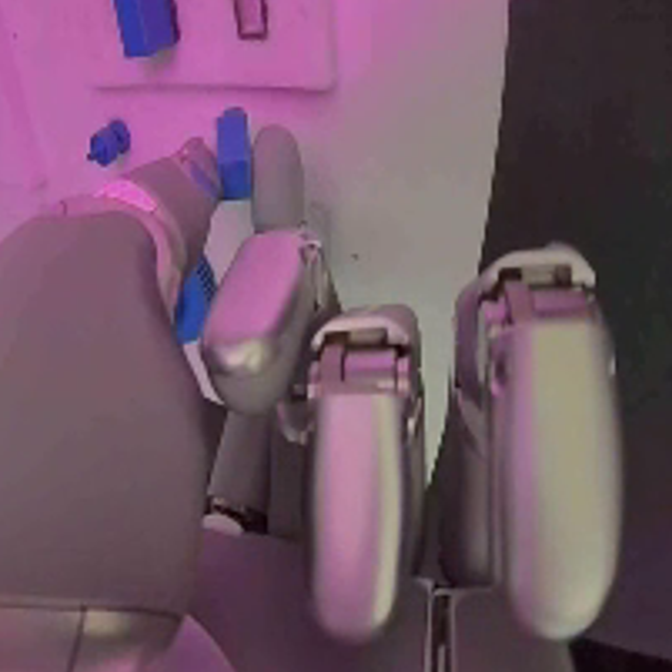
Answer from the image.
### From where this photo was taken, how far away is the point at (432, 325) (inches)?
Around 7.1in

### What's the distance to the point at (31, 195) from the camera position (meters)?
Around 0.239m

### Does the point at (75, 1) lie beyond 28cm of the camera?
No

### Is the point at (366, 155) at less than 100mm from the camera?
No

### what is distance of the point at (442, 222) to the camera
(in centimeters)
Around 15.6cm

